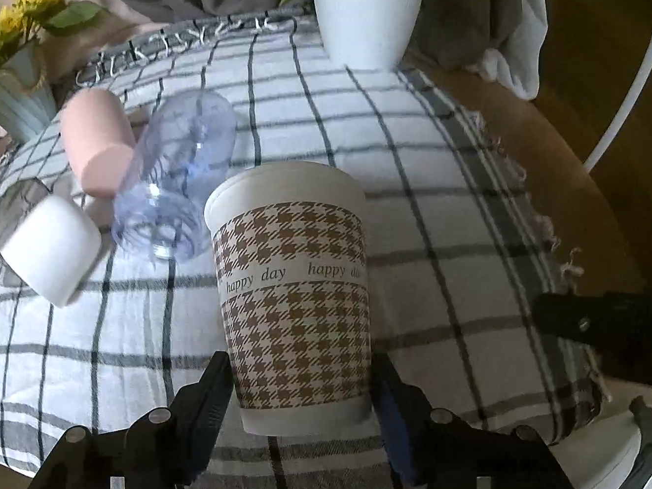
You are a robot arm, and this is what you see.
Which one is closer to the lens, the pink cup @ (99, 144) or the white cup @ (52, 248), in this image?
The white cup is closer.
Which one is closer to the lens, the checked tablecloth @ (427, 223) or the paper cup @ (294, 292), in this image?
The paper cup is closer.
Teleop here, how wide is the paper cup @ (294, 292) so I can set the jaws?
Something like 5.6cm.
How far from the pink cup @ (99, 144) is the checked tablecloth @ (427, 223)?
Around 26.0cm.
